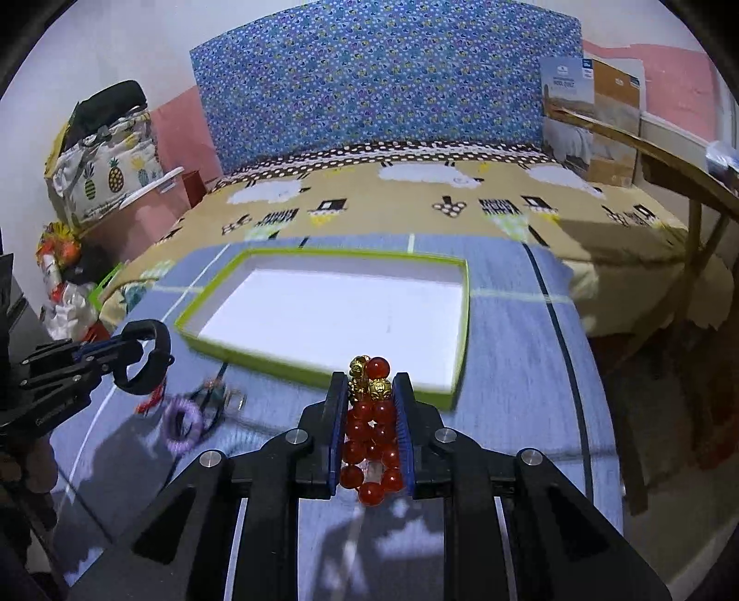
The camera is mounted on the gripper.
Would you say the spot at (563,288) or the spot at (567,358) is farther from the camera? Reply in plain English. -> The spot at (563,288) is farther.
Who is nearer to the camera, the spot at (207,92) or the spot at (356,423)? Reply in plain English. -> The spot at (356,423) is nearer.
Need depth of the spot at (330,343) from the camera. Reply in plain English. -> The camera is 251 mm from the spot at (330,343).
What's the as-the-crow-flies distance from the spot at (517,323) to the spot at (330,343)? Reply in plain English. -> About 173 mm, straight-line.
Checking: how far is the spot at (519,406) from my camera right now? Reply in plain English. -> The spot at (519,406) sits about 179 mm away.
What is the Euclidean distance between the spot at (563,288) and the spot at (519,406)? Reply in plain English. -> roughly 166 mm
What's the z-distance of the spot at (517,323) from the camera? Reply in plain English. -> The spot at (517,323) sits about 237 mm away.
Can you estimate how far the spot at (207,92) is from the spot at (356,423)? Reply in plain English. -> The distance is about 1663 mm.
